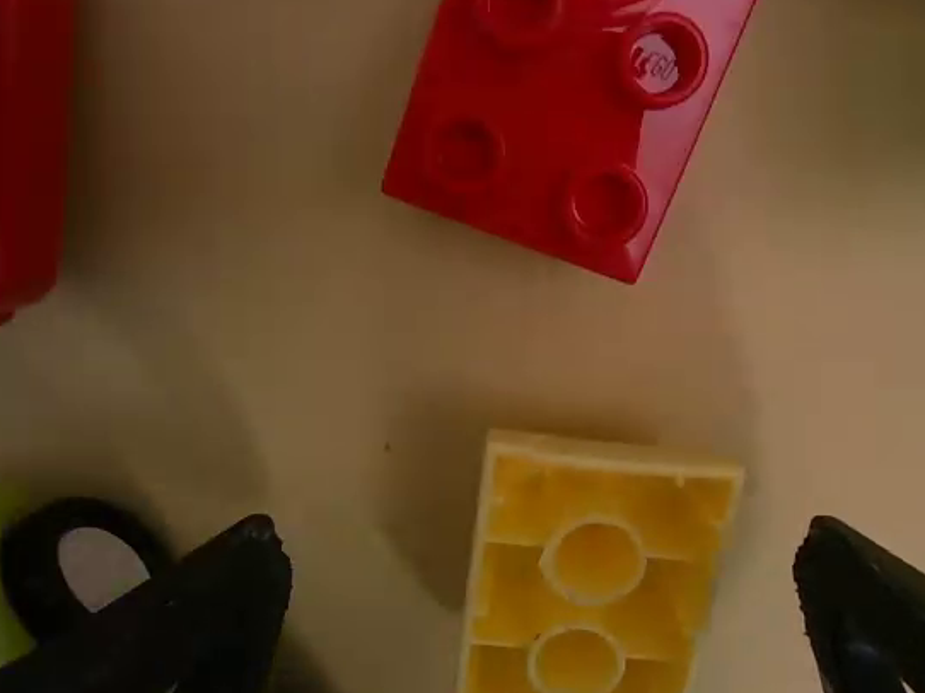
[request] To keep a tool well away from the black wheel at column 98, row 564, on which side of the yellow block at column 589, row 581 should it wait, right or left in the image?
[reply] right
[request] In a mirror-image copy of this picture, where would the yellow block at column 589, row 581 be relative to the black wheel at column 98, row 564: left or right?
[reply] left
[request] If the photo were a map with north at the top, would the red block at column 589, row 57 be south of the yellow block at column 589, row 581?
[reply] no
